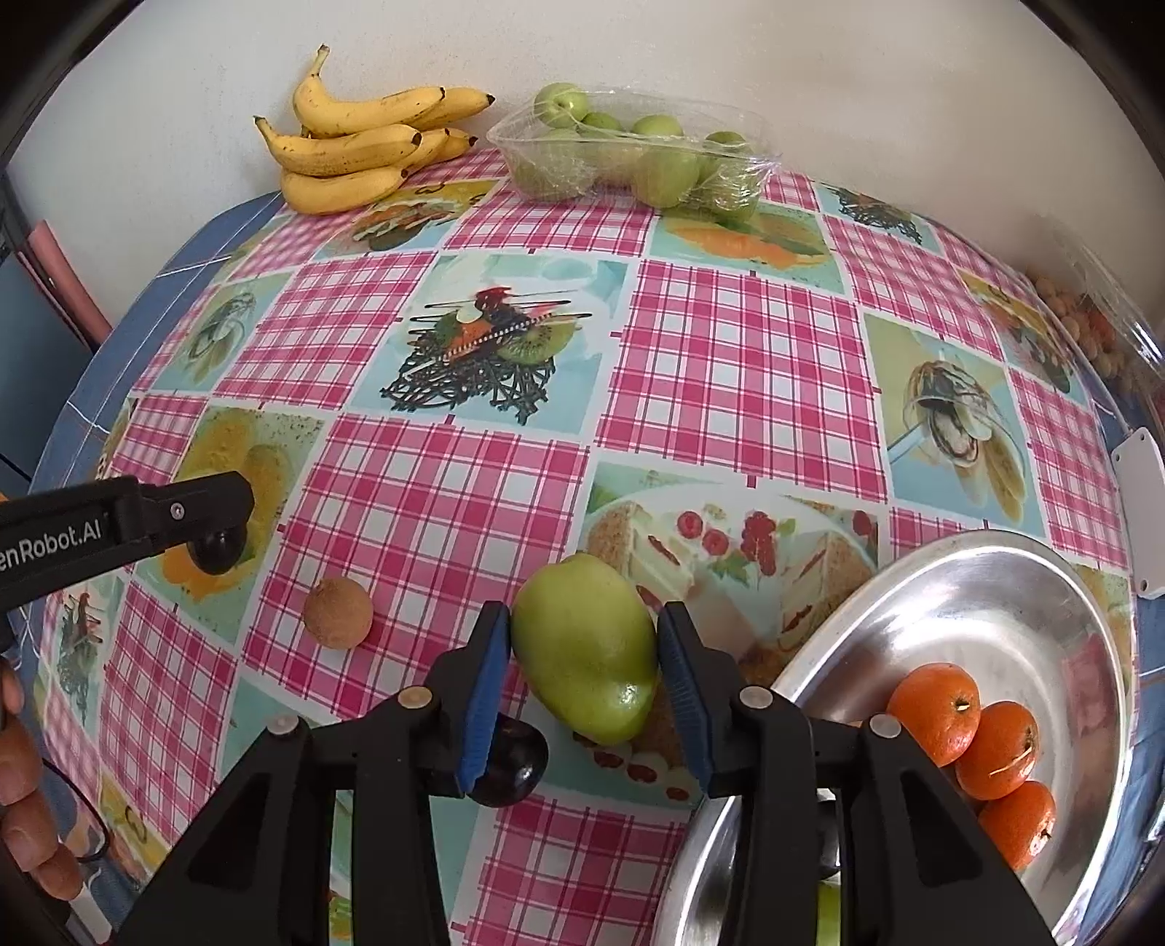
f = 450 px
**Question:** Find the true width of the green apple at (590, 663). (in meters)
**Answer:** roughly 0.037 m

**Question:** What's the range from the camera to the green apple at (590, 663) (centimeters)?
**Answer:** It's 10.6 cm away.

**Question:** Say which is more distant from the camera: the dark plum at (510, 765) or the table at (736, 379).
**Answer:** I think the table.

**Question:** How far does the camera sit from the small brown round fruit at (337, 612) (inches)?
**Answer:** I'd say 5.0 in.

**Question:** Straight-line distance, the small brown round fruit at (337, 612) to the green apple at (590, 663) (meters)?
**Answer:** About 0.084 m, straight-line.

